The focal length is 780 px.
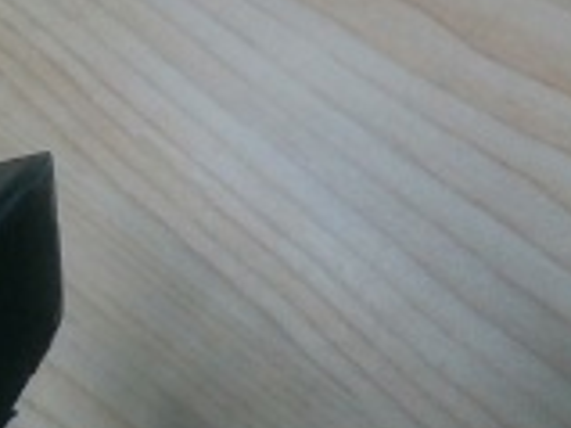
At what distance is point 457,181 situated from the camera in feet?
0.437

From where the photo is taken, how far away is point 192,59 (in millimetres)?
156

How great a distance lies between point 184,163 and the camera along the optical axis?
142mm

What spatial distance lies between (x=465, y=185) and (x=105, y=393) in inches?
2.65

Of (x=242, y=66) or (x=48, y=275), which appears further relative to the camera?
(x=242, y=66)

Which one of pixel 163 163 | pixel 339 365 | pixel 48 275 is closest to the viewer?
pixel 48 275

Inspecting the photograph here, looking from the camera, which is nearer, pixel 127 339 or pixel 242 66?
pixel 127 339

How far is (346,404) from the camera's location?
0.378 feet

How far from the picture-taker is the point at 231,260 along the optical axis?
13.0 cm

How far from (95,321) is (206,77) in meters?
0.053

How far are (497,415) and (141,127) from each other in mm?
81

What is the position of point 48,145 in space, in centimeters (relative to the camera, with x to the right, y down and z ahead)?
(-4.5, -1.3, 14.8)

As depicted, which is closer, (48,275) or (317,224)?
(48,275)

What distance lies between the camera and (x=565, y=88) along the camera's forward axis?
0.141 metres

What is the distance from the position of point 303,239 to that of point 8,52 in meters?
0.080

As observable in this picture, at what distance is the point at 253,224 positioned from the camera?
0.134m

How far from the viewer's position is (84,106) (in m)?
0.153

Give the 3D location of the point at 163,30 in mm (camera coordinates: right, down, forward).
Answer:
(-26, -38, 161)

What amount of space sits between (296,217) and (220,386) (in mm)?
31

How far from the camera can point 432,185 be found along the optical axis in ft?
0.438

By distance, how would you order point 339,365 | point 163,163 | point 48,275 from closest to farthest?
point 48,275 → point 339,365 → point 163,163

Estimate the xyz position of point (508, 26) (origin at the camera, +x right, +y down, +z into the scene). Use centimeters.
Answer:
(4.4, -3.7, 15.1)

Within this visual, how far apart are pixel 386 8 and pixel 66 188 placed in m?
0.073
